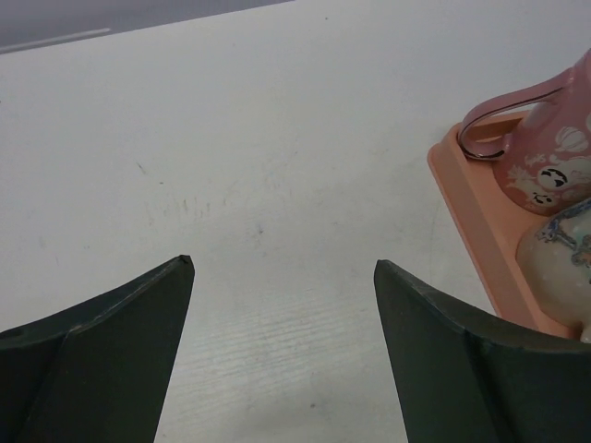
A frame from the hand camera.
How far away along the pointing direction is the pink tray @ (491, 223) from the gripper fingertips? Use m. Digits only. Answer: 0.102
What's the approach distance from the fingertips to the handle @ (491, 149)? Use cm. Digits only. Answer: 17.1
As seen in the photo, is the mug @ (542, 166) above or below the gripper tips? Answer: above
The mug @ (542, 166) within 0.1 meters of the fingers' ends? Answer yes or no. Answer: no
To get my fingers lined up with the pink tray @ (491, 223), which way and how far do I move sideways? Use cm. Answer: right by 16.0
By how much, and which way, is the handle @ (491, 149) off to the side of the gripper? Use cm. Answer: right by 17.5
